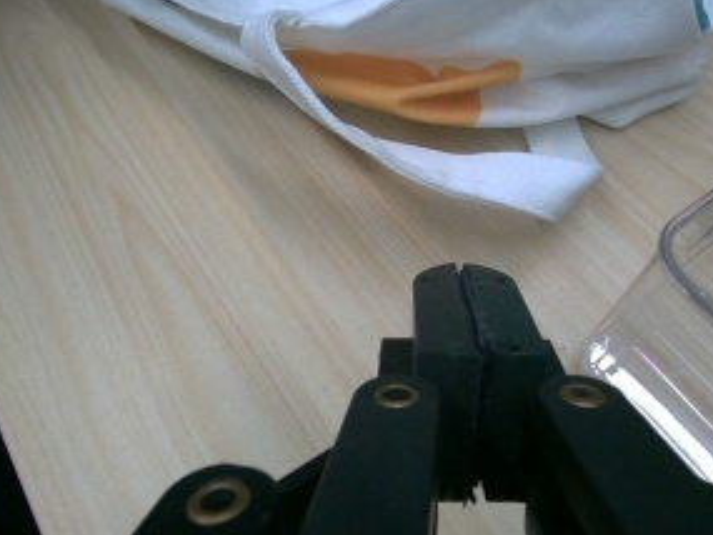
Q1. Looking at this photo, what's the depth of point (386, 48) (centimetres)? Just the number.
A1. 18.2

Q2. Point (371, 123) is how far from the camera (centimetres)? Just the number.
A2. 22.6

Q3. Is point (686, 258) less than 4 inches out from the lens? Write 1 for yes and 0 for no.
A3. 0

